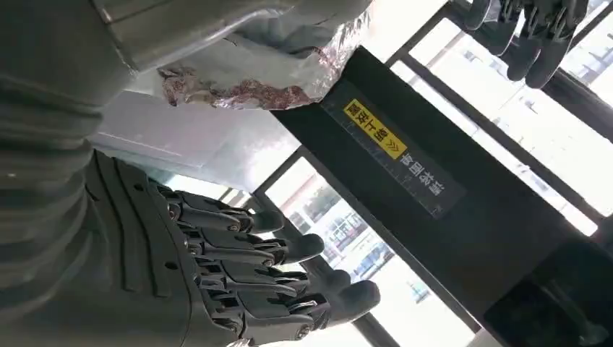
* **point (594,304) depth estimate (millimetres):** 326
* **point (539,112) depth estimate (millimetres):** 2662
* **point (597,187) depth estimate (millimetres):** 2433
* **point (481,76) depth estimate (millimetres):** 2850
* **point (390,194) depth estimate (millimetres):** 388
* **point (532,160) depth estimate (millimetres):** 2592
